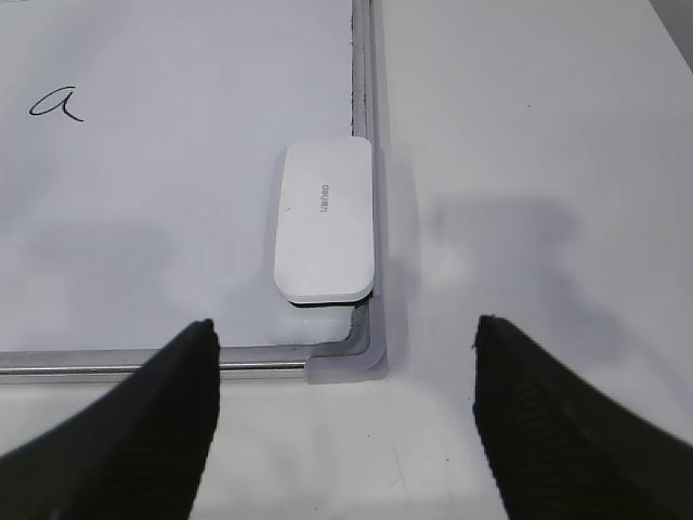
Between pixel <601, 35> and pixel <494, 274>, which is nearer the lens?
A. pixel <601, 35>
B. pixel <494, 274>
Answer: B
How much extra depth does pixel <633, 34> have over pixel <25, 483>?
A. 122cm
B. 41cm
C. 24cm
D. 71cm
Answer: B
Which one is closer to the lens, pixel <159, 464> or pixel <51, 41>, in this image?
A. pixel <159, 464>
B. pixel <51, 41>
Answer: A
